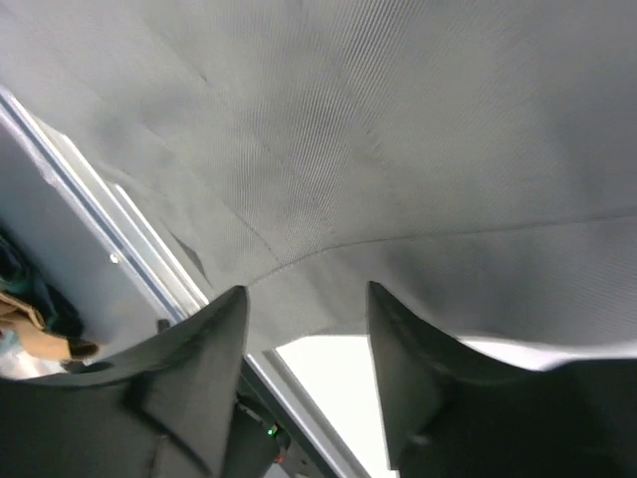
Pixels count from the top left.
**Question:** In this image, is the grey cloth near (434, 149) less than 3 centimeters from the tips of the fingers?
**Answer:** No

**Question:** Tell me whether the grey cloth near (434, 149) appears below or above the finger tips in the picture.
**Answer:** Above

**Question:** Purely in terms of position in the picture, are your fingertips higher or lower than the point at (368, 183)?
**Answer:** Lower

